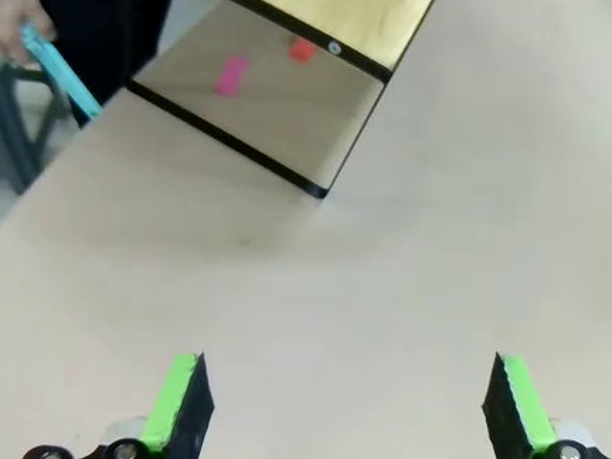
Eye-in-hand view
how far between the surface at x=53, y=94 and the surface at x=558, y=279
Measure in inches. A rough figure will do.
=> Around 53 inches.
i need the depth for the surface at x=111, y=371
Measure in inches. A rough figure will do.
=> 13 inches, roughly.
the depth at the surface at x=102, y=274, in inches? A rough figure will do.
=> I'd estimate 14 inches.
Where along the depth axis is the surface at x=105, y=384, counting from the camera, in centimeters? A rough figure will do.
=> It's about 33 centimeters away.
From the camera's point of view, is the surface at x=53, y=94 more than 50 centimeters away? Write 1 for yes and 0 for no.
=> 1
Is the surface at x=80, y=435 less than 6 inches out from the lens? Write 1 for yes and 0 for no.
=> 0
